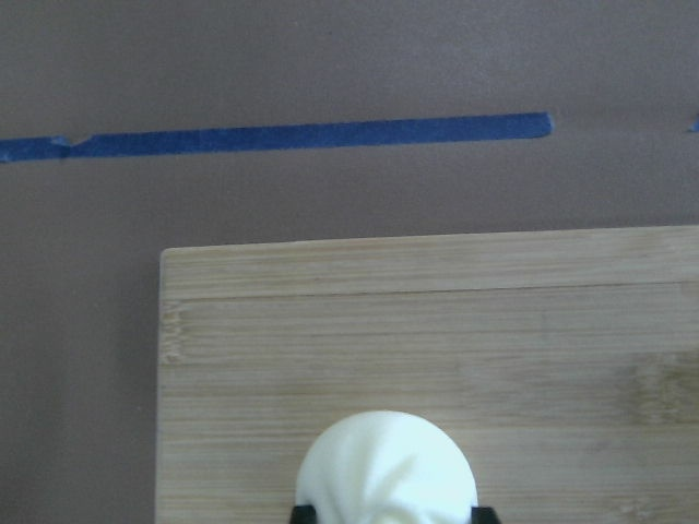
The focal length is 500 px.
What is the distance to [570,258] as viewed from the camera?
17.4 cm

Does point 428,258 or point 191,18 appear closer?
point 428,258

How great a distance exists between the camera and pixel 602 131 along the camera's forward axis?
19.4 cm

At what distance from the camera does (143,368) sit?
197mm

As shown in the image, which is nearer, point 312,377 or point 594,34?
point 312,377

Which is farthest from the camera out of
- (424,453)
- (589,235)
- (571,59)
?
(571,59)

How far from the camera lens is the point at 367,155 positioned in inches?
7.88

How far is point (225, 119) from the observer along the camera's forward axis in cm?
20.7

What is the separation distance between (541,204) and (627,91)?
5.6 centimetres

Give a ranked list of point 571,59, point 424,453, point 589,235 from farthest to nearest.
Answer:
point 571,59
point 589,235
point 424,453

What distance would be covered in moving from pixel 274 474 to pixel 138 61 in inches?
6.86

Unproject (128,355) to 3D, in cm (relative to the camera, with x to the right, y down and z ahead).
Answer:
(-8.7, 3.7, 19.8)

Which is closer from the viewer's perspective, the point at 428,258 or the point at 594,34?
the point at 428,258

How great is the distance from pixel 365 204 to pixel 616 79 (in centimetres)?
10.9

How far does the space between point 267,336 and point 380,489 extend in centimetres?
6.7

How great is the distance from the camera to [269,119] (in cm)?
20.5

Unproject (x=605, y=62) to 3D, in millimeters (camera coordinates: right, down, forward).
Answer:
(100, -77, 197)

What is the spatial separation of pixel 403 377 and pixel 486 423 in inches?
1.22

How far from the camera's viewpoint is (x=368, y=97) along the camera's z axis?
0.20 m

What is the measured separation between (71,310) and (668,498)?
8.85 inches

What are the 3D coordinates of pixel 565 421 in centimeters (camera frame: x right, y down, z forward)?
(7.1, 5.3, 16.7)

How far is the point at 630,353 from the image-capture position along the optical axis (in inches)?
6.60

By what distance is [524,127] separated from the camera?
19.7 cm
